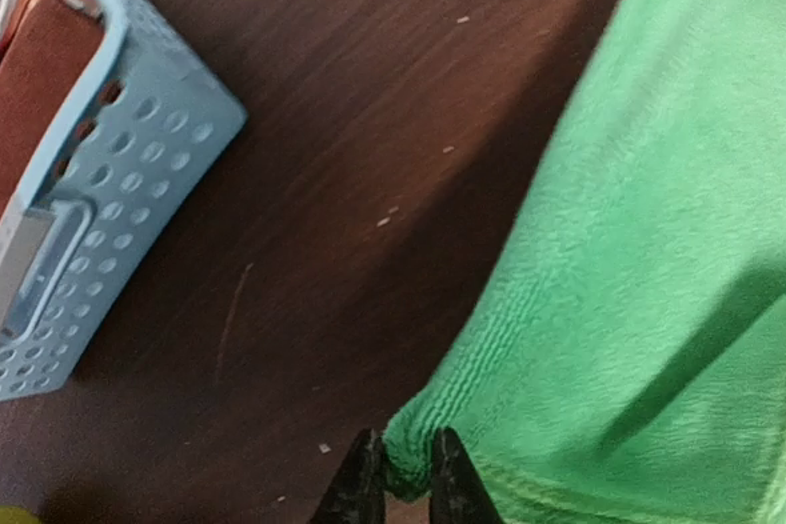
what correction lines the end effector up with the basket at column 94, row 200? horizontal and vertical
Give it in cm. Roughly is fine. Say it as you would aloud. Left: eleven centimetres; up: four centimetres
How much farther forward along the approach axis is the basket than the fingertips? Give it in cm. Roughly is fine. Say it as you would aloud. Six centimetres
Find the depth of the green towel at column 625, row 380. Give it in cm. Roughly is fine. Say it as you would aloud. Twelve centimetres
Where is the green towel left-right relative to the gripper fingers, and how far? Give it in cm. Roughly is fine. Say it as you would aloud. Right: seven centimetres
